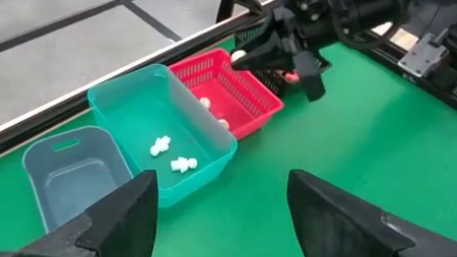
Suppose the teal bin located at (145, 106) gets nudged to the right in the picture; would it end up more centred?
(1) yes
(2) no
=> 1
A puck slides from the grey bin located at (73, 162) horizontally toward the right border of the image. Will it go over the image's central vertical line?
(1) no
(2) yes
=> 2
